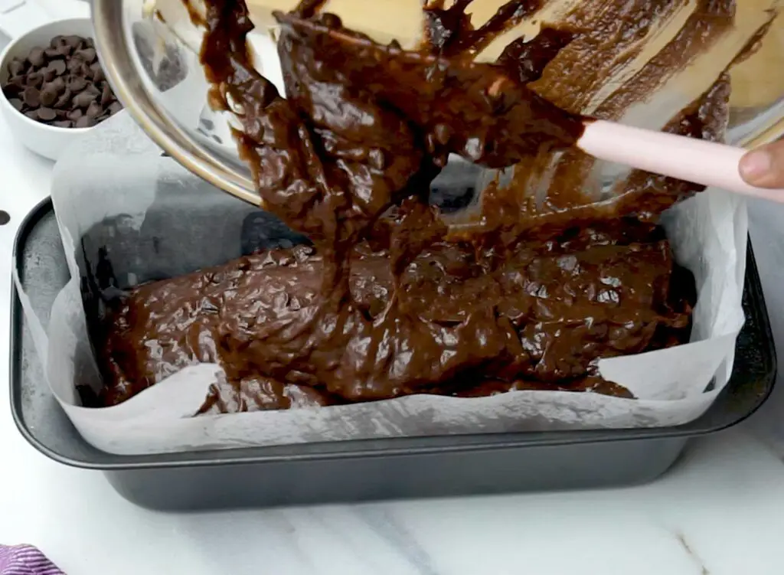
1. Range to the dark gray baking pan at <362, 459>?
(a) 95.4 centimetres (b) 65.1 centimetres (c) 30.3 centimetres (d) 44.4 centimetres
(d)
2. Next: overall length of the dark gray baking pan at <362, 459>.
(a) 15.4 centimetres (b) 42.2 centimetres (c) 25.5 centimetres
(c)
